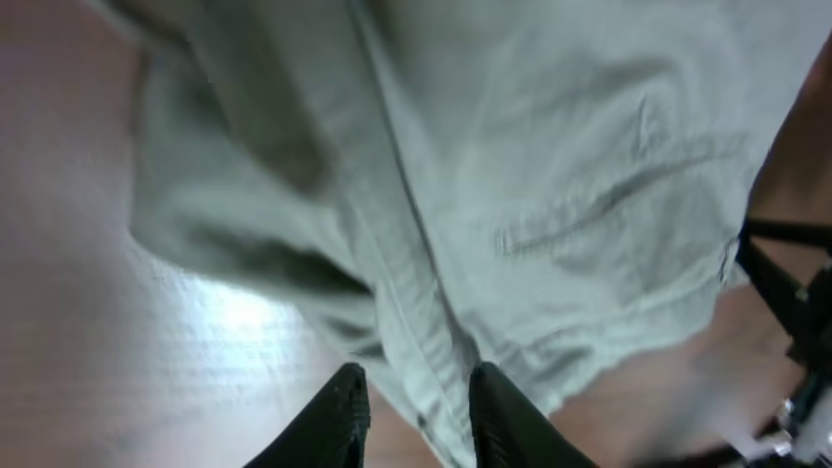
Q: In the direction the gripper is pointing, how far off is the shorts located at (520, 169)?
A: 10.1cm
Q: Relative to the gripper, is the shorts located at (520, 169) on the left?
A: no
